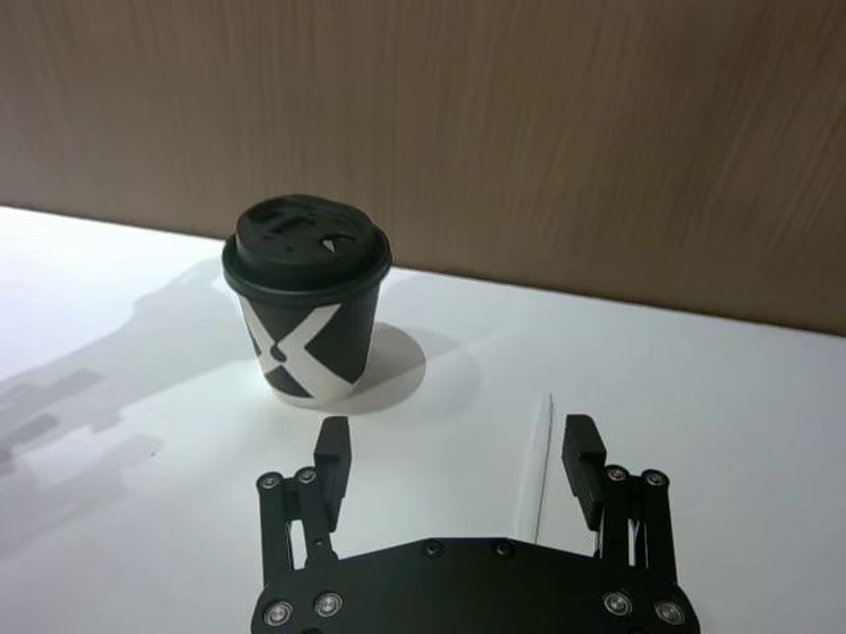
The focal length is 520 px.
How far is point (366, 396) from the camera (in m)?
0.33
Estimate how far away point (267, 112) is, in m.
0.40
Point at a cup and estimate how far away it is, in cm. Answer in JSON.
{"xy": [307, 260], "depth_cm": 25.4}
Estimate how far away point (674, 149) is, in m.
0.36
